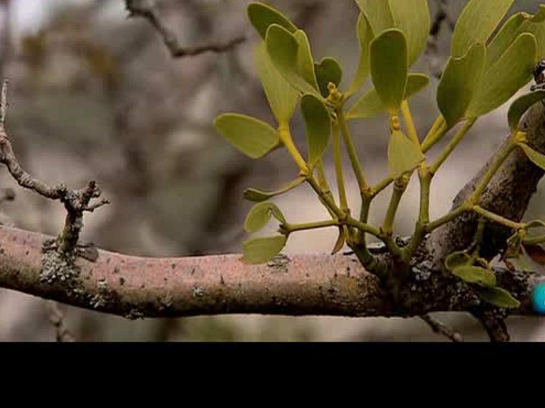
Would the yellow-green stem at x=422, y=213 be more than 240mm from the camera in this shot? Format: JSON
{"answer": true}

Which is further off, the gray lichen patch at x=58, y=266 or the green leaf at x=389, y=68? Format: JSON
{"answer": "gray lichen patch"}

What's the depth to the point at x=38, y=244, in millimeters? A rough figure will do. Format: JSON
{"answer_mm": 655}

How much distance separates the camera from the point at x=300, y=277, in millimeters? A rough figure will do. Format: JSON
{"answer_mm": 639}

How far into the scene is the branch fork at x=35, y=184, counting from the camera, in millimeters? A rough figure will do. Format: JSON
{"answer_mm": 607}

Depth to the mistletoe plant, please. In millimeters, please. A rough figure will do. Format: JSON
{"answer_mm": 566}

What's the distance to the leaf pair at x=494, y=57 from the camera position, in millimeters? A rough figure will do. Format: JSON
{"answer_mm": 597}

